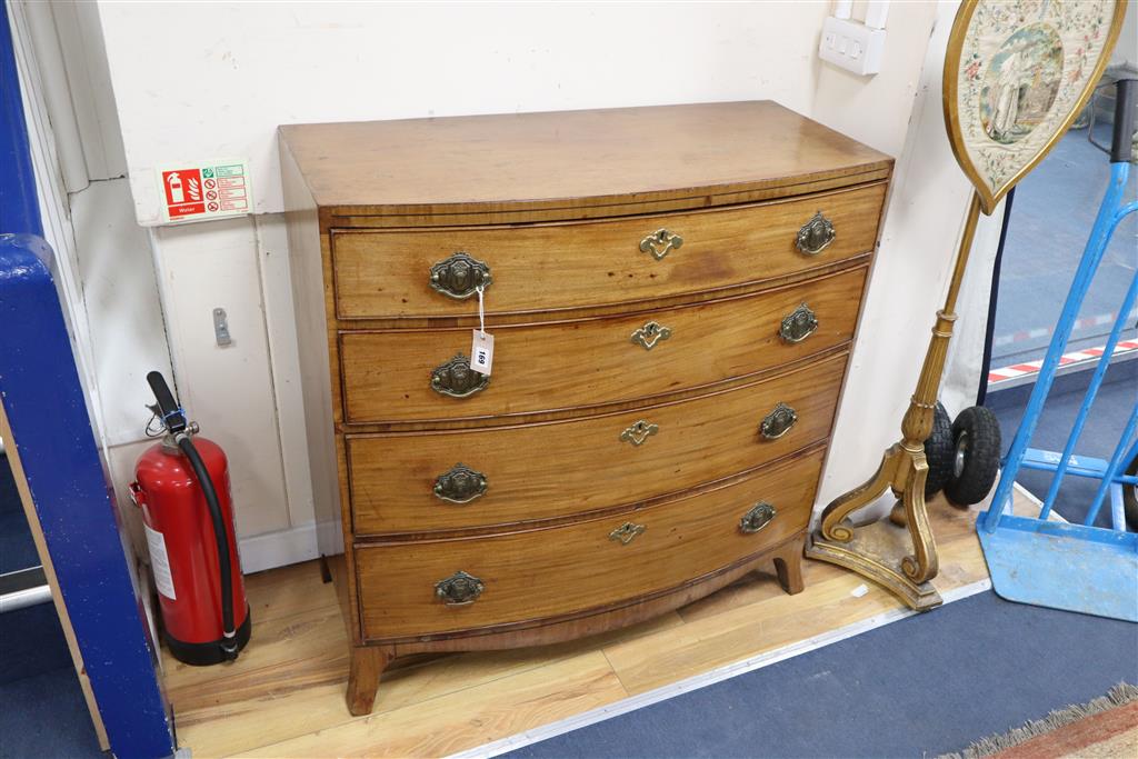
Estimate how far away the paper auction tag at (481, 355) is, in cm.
164.0
